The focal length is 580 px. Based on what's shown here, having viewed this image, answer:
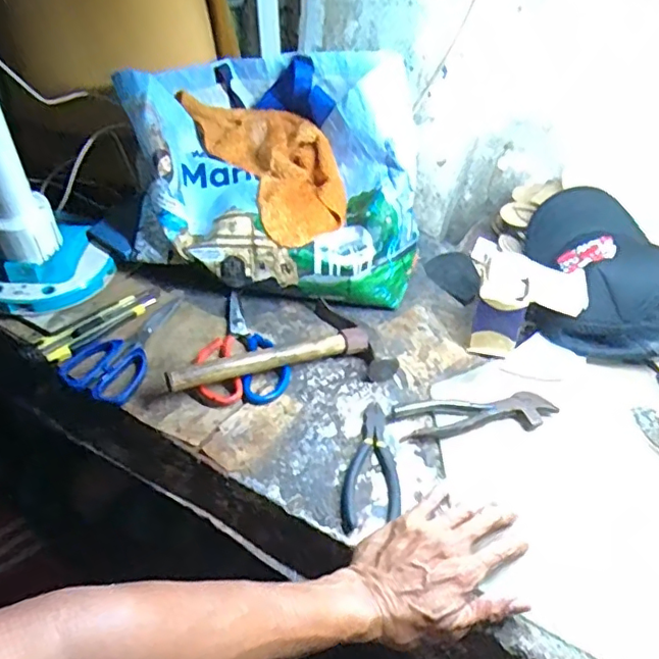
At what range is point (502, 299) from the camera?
0.681 m

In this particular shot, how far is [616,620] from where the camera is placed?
521mm

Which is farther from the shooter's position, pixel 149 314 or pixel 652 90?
pixel 652 90

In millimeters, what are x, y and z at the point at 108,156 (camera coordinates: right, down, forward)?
(-336, -263, 889)

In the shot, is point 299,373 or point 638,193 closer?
point 299,373

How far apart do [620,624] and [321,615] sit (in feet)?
0.929

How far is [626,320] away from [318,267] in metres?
0.373

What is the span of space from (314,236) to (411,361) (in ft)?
0.640

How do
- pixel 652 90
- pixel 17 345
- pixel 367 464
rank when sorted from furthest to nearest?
pixel 652 90
pixel 17 345
pixel 367 464

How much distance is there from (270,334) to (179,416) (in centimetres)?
16.3

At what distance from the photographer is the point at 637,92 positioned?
0.825 meters

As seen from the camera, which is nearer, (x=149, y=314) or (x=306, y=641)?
(x=306, y=641)

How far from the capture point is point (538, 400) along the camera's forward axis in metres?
0.673

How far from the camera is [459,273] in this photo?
33.17 inches

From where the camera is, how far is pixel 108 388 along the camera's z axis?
2.084ft

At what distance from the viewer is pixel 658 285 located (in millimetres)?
690

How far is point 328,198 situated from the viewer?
74.3cm

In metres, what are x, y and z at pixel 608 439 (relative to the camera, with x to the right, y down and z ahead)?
(0.317, 0.125, 0.664)

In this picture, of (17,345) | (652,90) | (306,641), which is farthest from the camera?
(652,90)

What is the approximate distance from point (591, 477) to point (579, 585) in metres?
0.125

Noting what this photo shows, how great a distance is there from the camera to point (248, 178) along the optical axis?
0.742 m

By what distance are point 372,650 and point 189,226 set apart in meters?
0.618

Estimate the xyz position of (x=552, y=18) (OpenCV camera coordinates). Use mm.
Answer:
(306, -426, 800)
